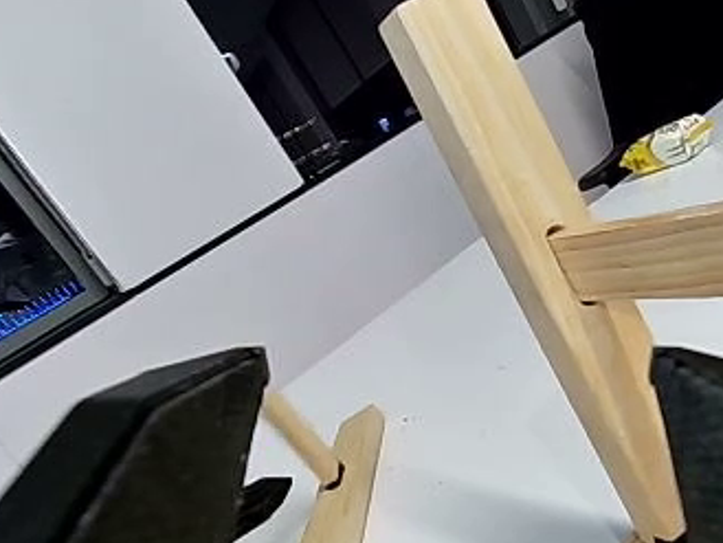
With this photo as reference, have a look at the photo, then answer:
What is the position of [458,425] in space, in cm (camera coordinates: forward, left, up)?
(49.2, -7.2, -11.7)

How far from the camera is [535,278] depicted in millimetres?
231

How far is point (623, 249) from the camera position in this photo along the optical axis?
20.2 cm

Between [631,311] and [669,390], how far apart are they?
15.4 cm

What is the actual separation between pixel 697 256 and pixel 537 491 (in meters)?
0.219

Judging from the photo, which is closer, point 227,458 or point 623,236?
point 227,458

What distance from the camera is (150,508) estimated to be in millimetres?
74

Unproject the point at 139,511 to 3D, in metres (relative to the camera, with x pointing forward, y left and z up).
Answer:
(0.072, 0.023, -0.025)

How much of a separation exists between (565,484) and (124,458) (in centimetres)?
31.8

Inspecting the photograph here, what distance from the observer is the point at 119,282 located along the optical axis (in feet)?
4.852

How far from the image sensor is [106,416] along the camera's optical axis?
7.7 centimetres

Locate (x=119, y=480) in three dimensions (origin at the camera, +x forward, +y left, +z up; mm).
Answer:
(70, 24, -21)

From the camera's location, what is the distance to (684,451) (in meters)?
0.084

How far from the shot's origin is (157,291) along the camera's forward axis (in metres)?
1.448

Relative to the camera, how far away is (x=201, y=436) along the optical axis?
0.085m

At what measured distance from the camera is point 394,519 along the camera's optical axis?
425 mm

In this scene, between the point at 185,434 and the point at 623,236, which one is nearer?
the point at 185,434

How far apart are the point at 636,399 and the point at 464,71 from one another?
132 mm

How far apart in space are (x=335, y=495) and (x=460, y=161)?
0.316 m

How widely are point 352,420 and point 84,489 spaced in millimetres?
560
